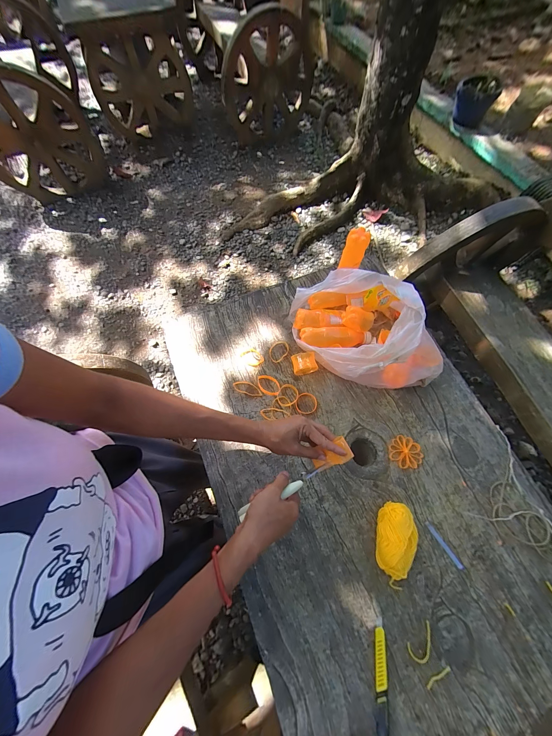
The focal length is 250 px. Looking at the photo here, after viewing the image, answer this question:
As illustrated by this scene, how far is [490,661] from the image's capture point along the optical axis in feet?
1.359

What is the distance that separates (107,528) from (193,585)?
0.412 feet

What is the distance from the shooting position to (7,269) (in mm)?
1528

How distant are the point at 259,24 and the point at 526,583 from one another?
116.61 inches

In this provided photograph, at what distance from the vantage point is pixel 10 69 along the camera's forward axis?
116.6cm

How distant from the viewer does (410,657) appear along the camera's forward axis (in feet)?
1.356

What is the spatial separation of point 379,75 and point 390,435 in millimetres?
1836

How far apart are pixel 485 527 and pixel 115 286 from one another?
191.6cm

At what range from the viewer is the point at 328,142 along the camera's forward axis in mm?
2090

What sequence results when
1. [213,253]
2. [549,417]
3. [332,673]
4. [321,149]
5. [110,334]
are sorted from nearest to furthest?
[332,673] → [549,417] → [110,334] → [213,253] → [321,149]

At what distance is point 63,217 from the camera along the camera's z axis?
1.697 m

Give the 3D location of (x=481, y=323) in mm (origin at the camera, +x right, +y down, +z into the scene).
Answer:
(746, -161, 918)

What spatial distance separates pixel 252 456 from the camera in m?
0.525

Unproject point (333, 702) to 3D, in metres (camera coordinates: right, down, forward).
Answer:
(0.089, 0.520, 0.394)

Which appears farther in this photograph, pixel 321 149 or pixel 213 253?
pixel 321 149

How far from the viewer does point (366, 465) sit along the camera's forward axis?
20.66 inches

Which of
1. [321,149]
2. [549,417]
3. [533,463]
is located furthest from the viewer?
[321,149]

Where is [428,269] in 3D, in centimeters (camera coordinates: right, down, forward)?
(59.9, -38.5, 99.2)

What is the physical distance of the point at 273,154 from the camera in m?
2.077

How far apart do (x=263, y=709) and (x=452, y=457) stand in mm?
882

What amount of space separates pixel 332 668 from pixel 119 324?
163.5 centimetres

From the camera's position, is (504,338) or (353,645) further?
(504,338)

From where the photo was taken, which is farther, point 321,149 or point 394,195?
point 321,149
